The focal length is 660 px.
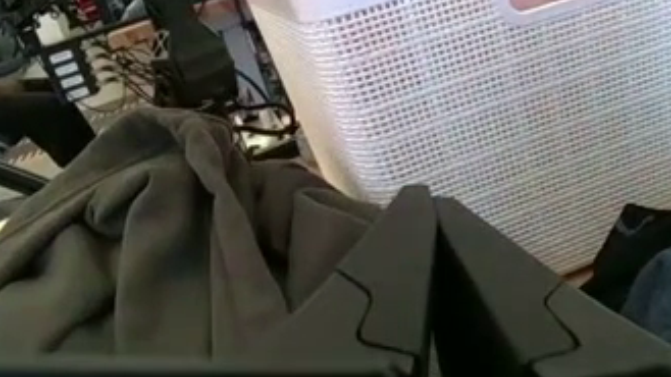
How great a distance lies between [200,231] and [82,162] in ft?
0.39

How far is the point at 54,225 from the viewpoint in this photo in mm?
380

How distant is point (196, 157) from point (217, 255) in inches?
2.28

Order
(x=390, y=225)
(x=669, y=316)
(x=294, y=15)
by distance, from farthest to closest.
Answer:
(x=294, y=15) > (x=669, y=316) > (x=390, y=225)

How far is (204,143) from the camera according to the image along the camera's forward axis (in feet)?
1.18

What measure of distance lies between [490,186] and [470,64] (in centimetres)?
7.6

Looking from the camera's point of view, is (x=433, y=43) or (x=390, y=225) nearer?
(x=390, y=225)

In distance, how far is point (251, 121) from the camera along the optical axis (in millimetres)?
811

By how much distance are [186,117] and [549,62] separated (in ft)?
0.69

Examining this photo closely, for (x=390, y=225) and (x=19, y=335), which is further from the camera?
(x=19, y=335)

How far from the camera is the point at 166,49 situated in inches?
27.66

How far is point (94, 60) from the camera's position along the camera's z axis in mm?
2339

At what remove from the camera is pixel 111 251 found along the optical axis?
365mm

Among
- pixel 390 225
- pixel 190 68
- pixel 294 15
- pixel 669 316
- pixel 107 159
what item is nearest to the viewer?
pixel 390 225

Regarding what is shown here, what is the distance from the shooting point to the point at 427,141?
35.9 centimetres

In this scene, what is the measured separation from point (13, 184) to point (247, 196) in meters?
0.49

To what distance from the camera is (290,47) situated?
0.38 metres

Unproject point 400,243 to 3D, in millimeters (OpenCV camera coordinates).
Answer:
(8, 7, 84)

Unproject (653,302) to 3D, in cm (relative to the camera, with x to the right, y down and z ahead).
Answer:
(12.0, 4.3, 24.8)

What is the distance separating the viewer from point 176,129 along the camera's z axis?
38.1 cm

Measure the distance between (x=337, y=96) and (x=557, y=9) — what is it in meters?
0.13

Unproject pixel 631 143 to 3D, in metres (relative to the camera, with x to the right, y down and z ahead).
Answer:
(0.182, -0.028, 0.397)

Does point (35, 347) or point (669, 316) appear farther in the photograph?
point (35, 347)
